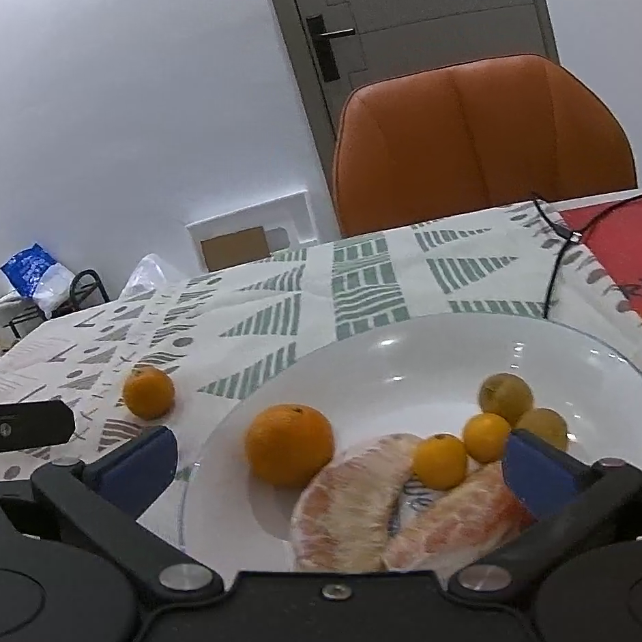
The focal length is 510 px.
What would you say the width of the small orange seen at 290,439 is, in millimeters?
About 42 mm

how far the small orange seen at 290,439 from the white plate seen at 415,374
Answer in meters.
About 0.084 m

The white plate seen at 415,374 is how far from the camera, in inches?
About 10.8 in

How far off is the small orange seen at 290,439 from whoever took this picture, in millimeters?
About 227 mm

